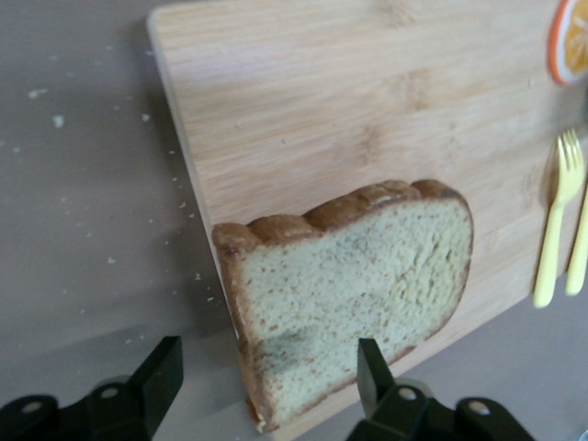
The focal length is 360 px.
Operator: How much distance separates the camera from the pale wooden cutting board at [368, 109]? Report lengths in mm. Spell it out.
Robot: One hundred fifty-nine millimetres.
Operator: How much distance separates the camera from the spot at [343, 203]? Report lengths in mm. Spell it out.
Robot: One hundred sixty-six millimetres.
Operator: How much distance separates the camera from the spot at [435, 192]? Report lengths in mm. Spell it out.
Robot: One hundred seventy-seven millimetres.
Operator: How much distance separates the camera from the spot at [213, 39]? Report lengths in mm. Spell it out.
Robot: One hundred twenty-two millimetres.
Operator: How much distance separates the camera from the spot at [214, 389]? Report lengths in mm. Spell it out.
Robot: One hundred ninety-six millimetres.
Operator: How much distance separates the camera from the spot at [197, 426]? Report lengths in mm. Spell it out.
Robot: Two hundred one millimetres.
